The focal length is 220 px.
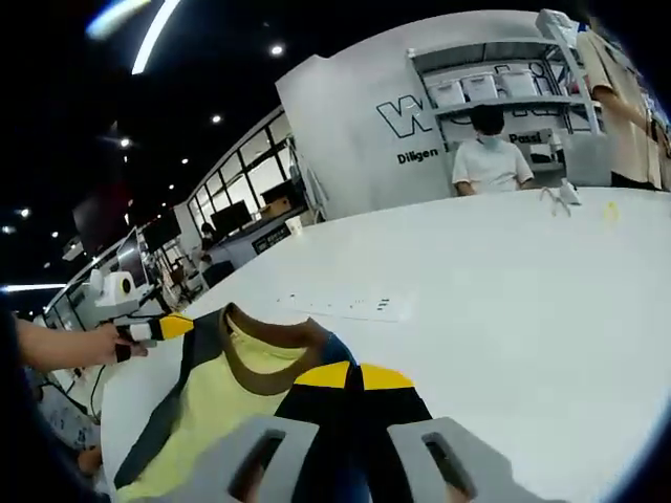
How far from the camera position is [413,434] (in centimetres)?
5.2

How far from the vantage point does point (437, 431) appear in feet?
0.169

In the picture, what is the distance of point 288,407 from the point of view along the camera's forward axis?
2.64 inches

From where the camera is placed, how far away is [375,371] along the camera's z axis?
3.90 inches

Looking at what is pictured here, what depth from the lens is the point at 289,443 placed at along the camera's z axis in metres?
0.048

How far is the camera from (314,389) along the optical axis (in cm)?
8.1

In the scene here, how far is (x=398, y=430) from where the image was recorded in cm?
5.5

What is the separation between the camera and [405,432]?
0.054 m

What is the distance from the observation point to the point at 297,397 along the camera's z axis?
74 mm
